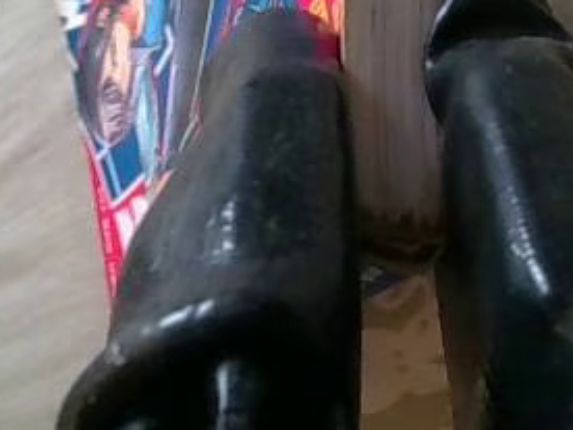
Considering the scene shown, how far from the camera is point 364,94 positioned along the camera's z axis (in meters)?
0.079

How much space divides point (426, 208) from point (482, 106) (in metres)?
0.013

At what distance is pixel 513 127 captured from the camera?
0.216 ft

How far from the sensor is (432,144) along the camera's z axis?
78mm

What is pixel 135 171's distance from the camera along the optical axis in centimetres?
23.8

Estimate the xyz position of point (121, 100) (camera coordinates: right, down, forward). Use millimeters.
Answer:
(-49, -34, 248)

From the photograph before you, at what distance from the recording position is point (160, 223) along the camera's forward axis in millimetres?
65

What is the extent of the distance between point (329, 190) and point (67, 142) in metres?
0.238

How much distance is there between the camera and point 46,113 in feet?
0.967

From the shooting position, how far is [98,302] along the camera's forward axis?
0.897 ft

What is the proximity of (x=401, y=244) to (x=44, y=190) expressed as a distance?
23.2cm

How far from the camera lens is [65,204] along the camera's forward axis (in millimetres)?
286

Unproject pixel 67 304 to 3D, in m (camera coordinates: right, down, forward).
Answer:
(-0.071, 0.028, 0.282)

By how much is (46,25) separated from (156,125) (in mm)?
106

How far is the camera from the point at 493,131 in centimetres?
6.7

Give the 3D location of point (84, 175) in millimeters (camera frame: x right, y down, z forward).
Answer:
(-67, -13, 282)
